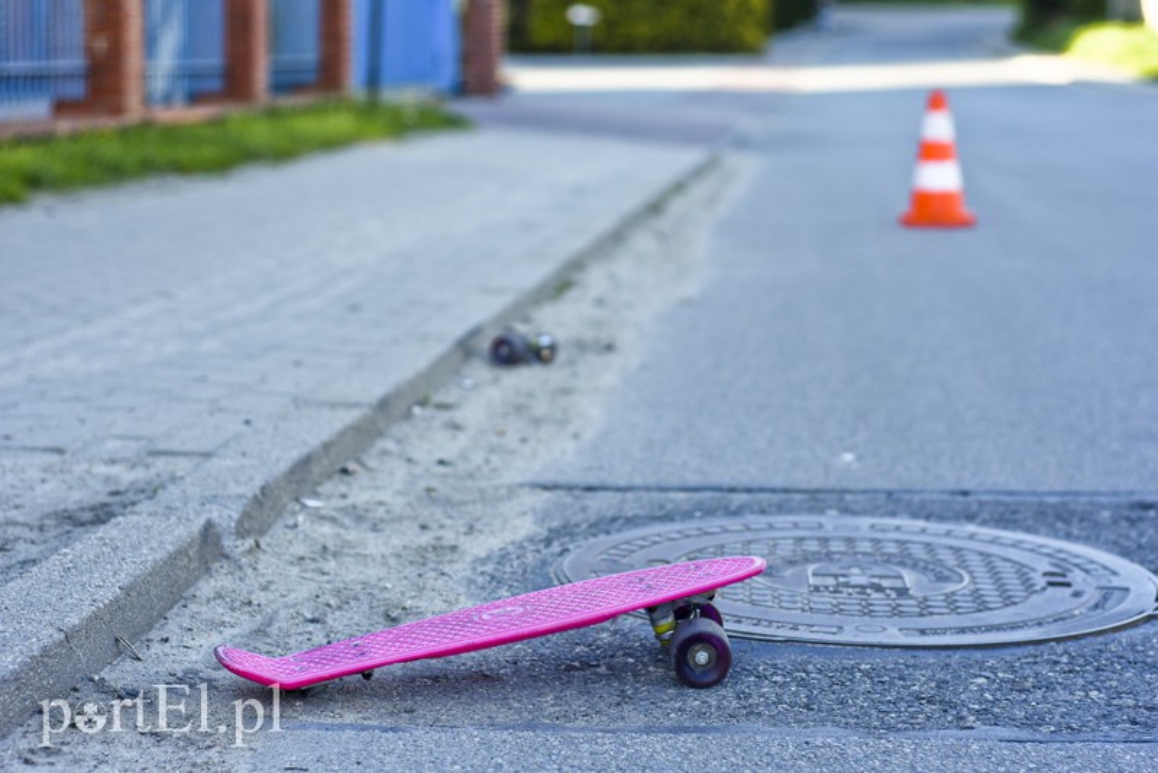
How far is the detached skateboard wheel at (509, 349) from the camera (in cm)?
674.8
